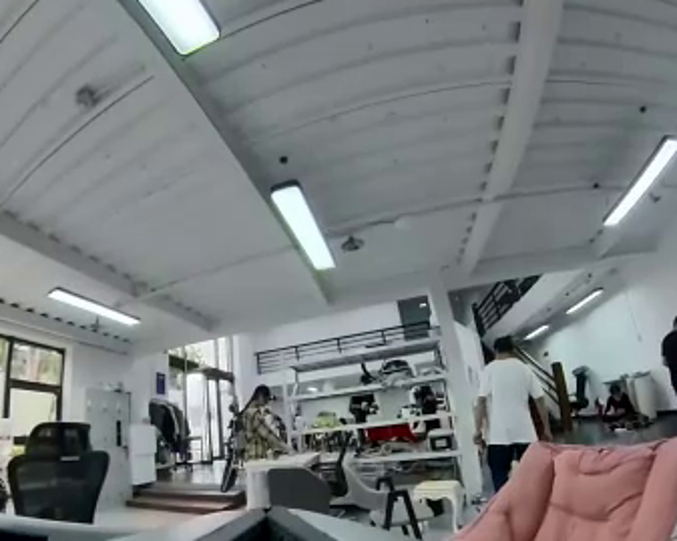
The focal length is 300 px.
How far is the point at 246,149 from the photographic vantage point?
1988mm

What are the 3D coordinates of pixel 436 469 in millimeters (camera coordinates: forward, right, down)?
(3111, 1281, 2244)

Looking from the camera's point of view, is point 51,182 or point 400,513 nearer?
point 400,513

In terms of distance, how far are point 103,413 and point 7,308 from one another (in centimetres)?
200.0

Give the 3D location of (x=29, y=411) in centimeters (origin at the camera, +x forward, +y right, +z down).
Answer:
(246.6, -413.5, 163.3)

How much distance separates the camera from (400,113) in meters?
2.009

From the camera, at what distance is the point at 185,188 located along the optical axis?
2.111 metres

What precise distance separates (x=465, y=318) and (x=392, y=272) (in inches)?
73.35

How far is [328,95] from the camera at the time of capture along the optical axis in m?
1.803

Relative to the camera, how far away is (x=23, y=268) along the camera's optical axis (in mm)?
2147

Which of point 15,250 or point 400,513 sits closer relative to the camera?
point 400,513

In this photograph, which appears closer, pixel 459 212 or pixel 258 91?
pixel 258 91

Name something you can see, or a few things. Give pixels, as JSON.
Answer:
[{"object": "chair", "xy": [589, 511]}]

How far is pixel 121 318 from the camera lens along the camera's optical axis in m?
2.869

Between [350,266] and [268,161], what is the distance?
184.1 cm

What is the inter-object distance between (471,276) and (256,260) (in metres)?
2.670

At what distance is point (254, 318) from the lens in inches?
165.89

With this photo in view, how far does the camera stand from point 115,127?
1.527 metres
